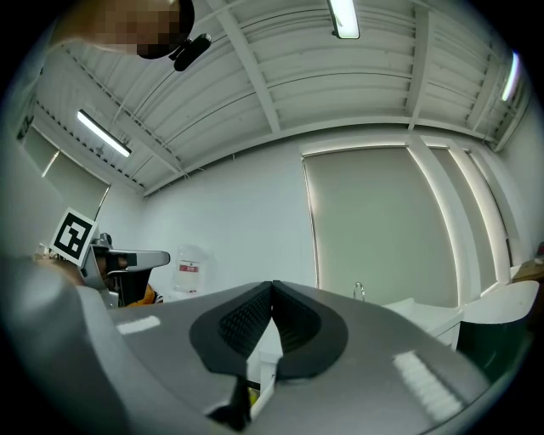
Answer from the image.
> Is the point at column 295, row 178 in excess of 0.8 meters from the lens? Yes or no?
Yes.
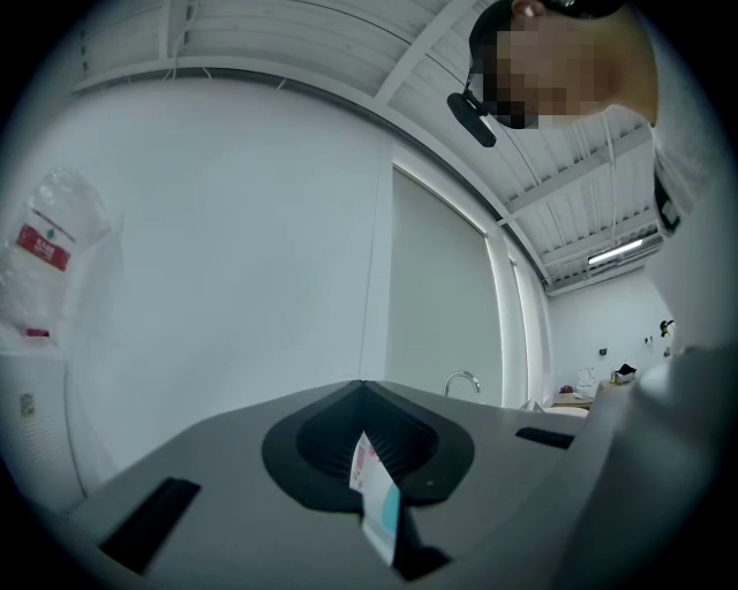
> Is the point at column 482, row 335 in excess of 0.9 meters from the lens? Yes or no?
Yes.
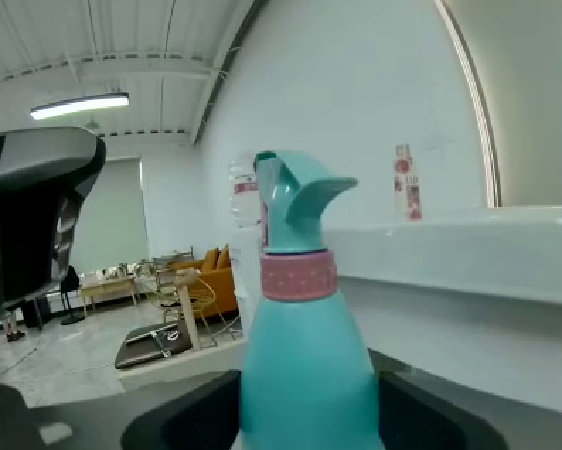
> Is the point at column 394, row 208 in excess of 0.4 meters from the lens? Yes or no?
Yes.
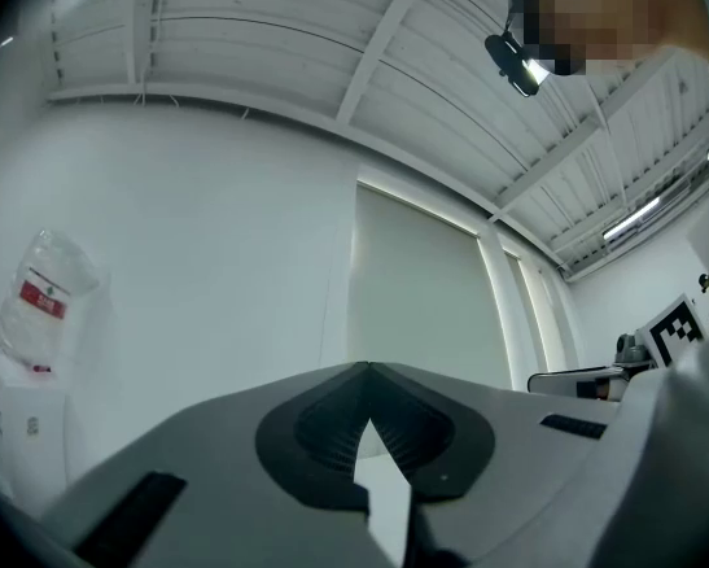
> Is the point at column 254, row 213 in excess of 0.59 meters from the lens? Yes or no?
Yes.
